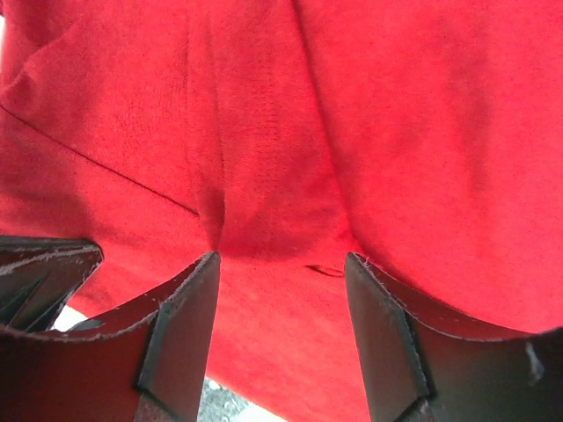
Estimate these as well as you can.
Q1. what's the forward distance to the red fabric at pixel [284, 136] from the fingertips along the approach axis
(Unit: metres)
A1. 0.055 m

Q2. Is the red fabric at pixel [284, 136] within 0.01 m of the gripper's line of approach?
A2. No

